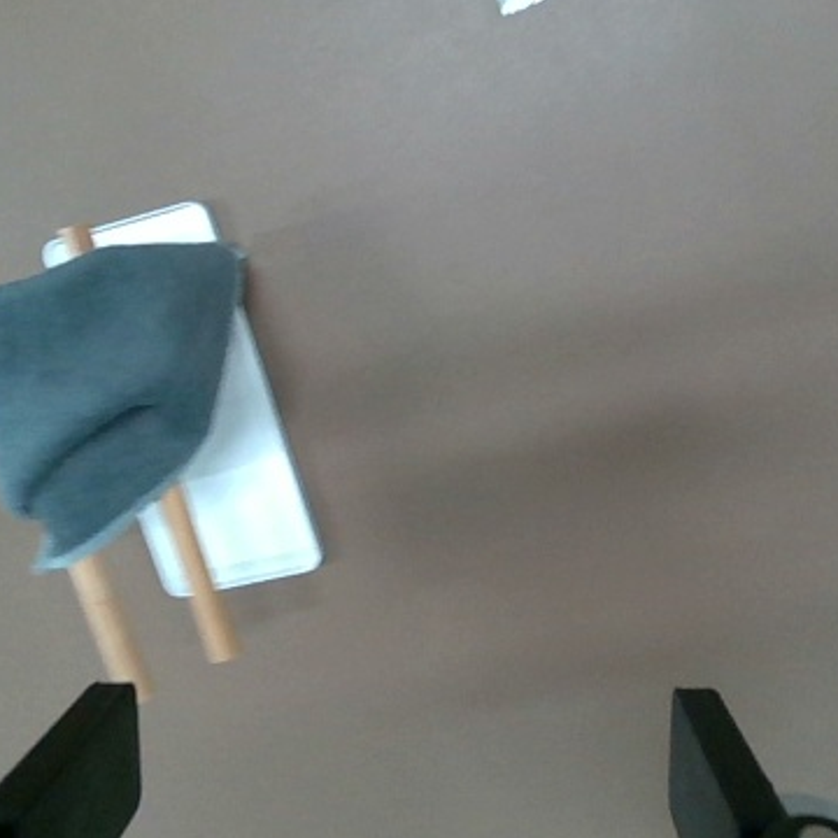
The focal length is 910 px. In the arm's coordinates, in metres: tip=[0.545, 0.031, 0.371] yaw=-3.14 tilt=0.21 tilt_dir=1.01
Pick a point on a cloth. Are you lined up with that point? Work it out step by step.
Cloth: pixel (98, 387)
Going straight down, the gripper lands at: (522, 298)
Error right in the image ≈ -0.191 m
Error up in the image ≈ -0.016 m
Image right, in the arm's axes = (cos(yaw), sin(yaw)) = (cos(-3.14), sin(-3.14)) = (-1.000, -0.002)
Image up, in the arm's axes = (-sin(yaw), cos(yaw)) = (0.002, -1.000)
Move = error right · image right + error up · image up = -0.191 · (-1.000, -0.002) + (-0.016) · (0.002, -1.000) = (0.191, 0.016) m
Goal = tip + move = (0.545, 0.031) + (0.191, 0.016) = (0.736, 0.047) m
Length of the move = √(0.191² + 0.016²) = 0.192 m
Lined up (within 0.02 m)? 0.192 ≥ 0.02, so no
